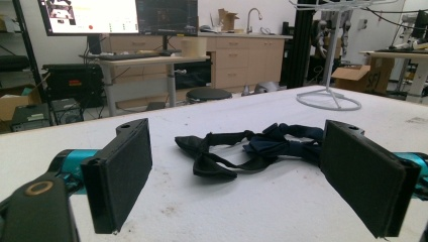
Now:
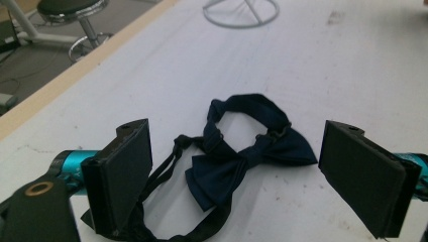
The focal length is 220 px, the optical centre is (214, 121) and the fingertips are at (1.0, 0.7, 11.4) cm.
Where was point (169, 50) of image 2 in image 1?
[262, 106]
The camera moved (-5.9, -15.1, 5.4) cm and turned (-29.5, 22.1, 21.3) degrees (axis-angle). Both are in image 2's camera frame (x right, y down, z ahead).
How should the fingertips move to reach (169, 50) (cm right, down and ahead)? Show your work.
Match in image 1: (262, 106)
Lens distortion: small
Corrected for the turn = (262, 106) rotated by (29.5, -22.1, -21.3) degrees = (142, -26)
Shift in y = -26 − 50 = -76 px
Pixels from centre = -26 − 121 = -147 px
Depth = (focal length × move down − pixels from centre × move ahead) ÷ shift = (220 × (-15.1) − (-147) × 5.4) ÷ (-76) = (-3322 − (-793.8)) ÷ (-76) = -2528.2 ÷ (-76) = 33.3 cm
Right of the camera = (x − centre x) × depth ÷ focal length = (169 − 214) × 33.3 ÷ 220 = -6.8 cm
Down from the camera = (y − centre y) × depth ÷ focal length = (50 − 121) × 33.3 ÷ 220 = -10.7 cm
Offset = (right, down, depth) − fingertips = (-6.8, -10.7, 33.3) − (1.0, 0.7, 11.4) = (-7.8, -11.4, 21.9) cm
Between the fingers? no
